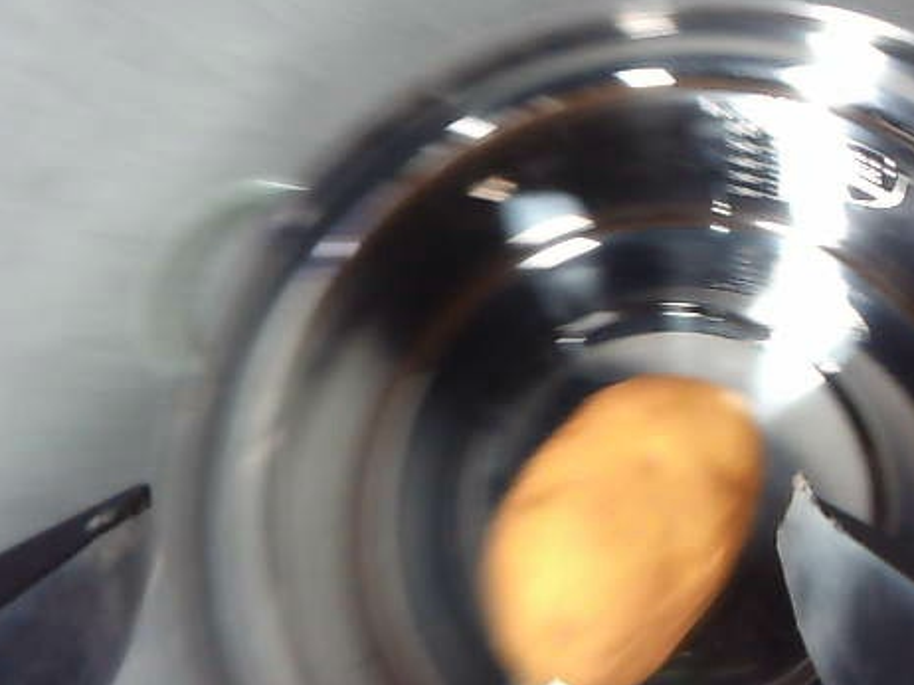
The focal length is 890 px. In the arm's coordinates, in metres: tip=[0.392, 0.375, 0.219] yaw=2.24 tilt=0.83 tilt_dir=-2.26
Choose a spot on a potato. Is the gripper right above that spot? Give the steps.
Potato: at (624, 535)
Spot straight below the gripper: (559, 606)
Offset right in the image: about 0.017 m
Offset up in the image: about 0.016 m
Image right, in the arm's axes = (cos(yaw), sin(yaw)) = (cos(2.24), sin(2.24)) = (-0.620, 0.784)
Image up, in the arm's axes = (-sin(yaw), cos(yaw)) = (-0.784, -0.620)
Move = offset right * image right + offset up * image up = 0.017 * (-0.620, 0.784) + 0.016 * (-0.784, -0.620) = (-0.023, 0.003) m
Target = tip + move = (0.392, 0.375) + (-0.023, 0.003) = (0.369, 0.378) m
Length of the move = sqrt((-0.023)^2 + 0.003^2) = 0.023 m
Lined up (within 0.02 m)? 0.023 >= 0.02, so no
